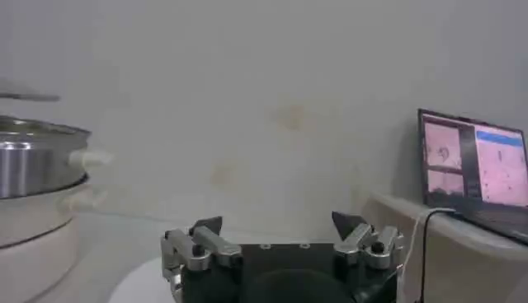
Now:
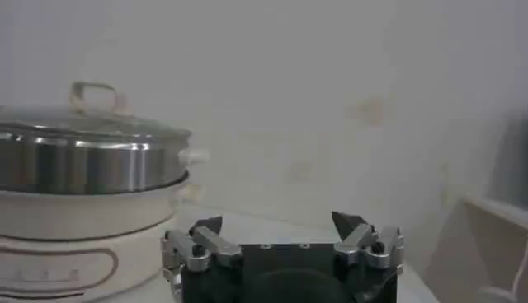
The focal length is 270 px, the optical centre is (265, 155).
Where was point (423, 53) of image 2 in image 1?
[334, 66]
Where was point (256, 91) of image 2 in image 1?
[176, 94]
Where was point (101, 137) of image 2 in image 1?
out of view
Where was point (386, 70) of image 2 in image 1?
[303, 79]
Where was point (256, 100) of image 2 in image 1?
[177, 103]
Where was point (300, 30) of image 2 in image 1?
[222, 36]
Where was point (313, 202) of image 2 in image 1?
[236, 206]
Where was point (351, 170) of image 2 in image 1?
[272, 174]
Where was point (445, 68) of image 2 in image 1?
[353, 80]
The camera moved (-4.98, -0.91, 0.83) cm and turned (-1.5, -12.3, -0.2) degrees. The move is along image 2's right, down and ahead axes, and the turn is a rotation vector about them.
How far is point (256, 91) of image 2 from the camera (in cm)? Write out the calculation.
Same point in image 1: (176, 94)
Lens distortion: small
Without the rotation = (176, 94) rotated by (1.5, 12.3, 0.2) degrees = (237, 89)
Parallax in x = 237 − 256 = -19 px
Pixels from centre = 237 − 265 = -28 px
Depth = (focal length × move right − pixels from centre × move ahead) / parallax = (270 × (-4.98) − (-28) × 0.83) / (-19) = (-1344.6 − (-23.24)) / (-19) = -1321.36 / (-19) = 69.5 cm
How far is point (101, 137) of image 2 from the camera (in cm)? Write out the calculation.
Same point in image 1: out of view, so can't triangulate
Estimated depth ≈ 30.9 cm
